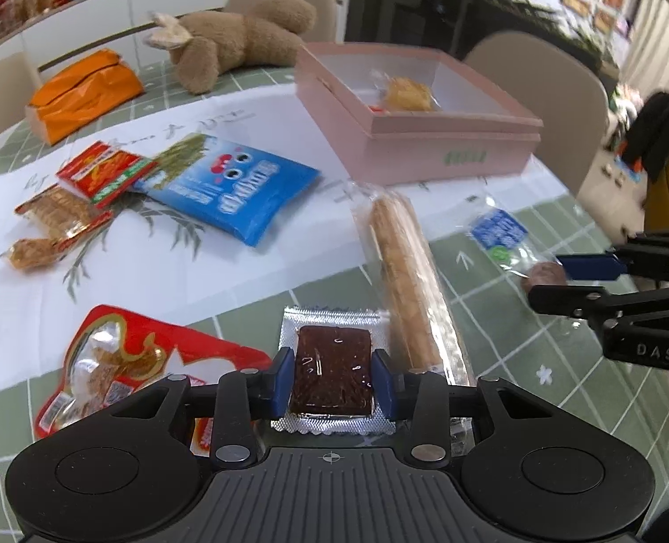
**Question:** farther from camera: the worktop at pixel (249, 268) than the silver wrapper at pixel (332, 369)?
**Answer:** Yes.

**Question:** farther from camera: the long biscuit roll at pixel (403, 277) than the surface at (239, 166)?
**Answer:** No.

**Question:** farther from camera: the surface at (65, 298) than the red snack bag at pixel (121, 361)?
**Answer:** Yes.

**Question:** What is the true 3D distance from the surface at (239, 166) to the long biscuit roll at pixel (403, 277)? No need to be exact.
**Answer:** Approximately 16 cm.

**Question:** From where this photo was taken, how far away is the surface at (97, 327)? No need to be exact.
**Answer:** Approximately 16 cm.

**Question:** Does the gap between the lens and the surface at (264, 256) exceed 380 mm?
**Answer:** No.

